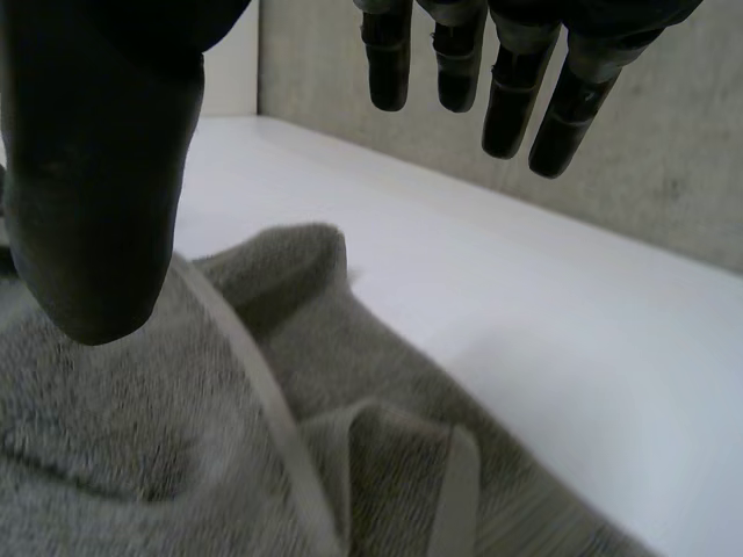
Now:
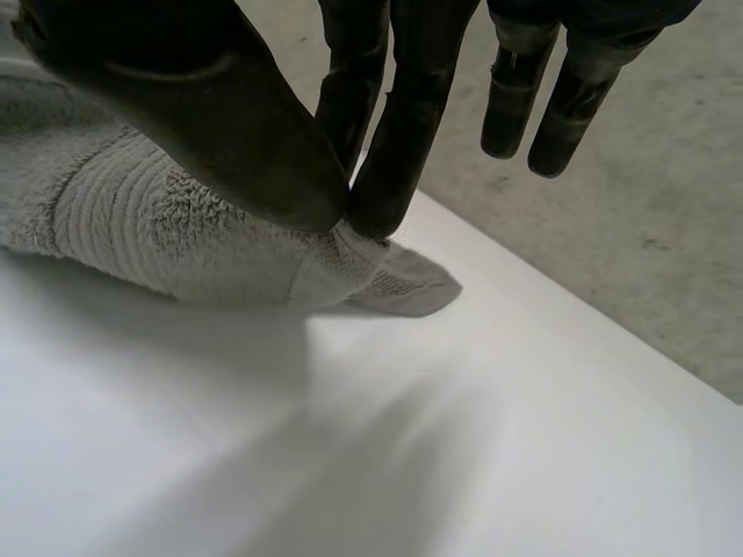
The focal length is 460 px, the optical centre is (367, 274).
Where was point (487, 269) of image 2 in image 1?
[694, 301]
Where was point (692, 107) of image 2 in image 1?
out of view
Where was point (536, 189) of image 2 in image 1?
[727, 186]
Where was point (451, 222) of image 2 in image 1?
[621, 248]
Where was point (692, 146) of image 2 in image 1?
out of view
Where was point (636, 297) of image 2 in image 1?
out of view
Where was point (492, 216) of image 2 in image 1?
[671, 228]
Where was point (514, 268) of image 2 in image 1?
[725, 288]
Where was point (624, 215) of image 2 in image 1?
out of view
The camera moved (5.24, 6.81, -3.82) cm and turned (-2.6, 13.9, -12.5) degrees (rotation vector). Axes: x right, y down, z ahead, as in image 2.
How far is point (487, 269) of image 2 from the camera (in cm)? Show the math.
Match in image 1: (694, 301)
Lens distortion: small
Corrected for the turn = (694, 301) rotated by (2.6, -13.9, 12.5) degrees = (539, 328)
Parallax in y = 328 - 269 = 59 px
Pixels from centre = 328 - 274 = 54 px
Depth = (focal length * move down - pixels from centre * move ahead) / parallax = (460 * 6.81 - 54 * (-3.82)) / 59 = (3132.6 - (-206.28)) / 59 = 3338.88 / 59 = 56.6 cm
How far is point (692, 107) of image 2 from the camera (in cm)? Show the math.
Match in image 1: out of view, so can't triangulate
Depth ~ 51.8 cm
